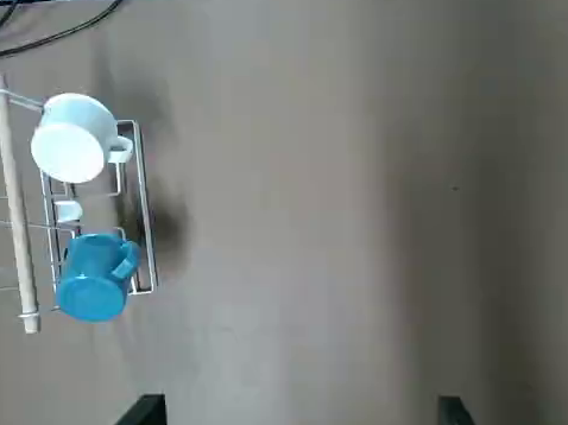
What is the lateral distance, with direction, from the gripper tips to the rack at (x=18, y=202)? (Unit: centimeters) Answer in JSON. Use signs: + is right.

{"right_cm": -30.0}

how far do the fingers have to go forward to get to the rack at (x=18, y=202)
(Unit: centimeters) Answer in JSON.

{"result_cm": 29.6}

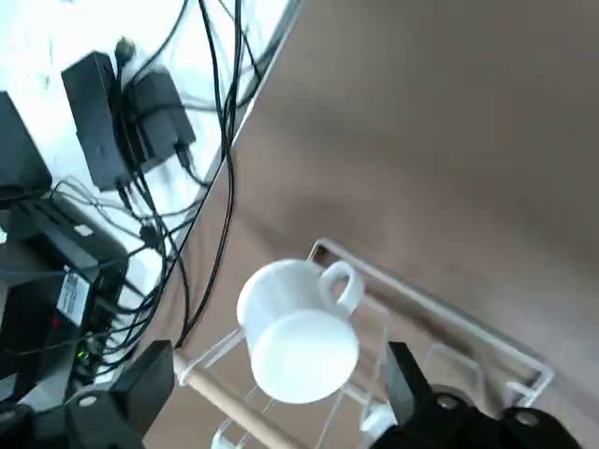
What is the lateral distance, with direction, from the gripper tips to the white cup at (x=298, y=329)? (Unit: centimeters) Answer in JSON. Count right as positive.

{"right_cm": 0.6}

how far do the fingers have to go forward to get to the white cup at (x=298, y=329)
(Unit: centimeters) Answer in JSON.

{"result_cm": 5.2}

